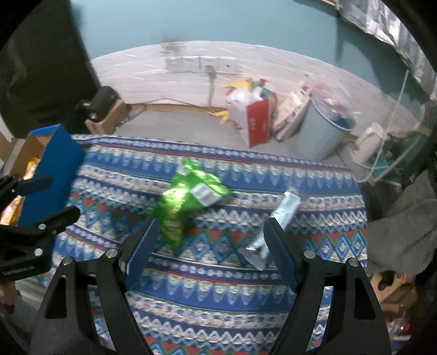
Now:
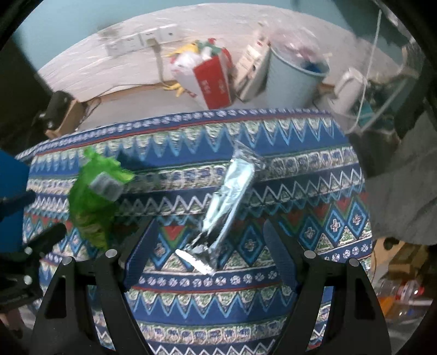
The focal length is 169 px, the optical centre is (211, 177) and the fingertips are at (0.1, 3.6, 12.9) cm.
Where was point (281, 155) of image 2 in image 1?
[315, 195]
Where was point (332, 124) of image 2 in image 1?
[351, 178]
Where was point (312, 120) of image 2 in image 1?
[338, 173]
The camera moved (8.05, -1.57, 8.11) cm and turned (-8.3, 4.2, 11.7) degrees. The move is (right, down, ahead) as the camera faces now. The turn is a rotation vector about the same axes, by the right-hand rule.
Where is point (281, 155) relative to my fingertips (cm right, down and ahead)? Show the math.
Same point in image 1: (315, 195)
Lens distortion: too large to triangulate
Estimated depth ≈ 19.7 cm
Right of the camera ≈ 8.8 cm
Down from the camera ≈ -2.7 cm
From the fingertips = (right, down, depth) − fingertips = (8.8, -2.7, 19.7) − (0.1, 3.6, 12.9) = (8.7, -6.3, 6.8) cm
Between the fingers? no
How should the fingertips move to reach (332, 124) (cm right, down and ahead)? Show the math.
Same point in image 1: (351, 178)
Lens distortion: too large to triangulate
Estimated depth ≈ 19.2 cm
Right of the camera ≈ 17.7 cm
Down from the camera ≈ -7.7 cm
From the fingertips = (right, down, depth) − fingertips = (17.7, -7.7, 19.2) − (0.1, 3.6, 12.9) = (17.6, -11.3, 6.3) cm
Between the fingers? no
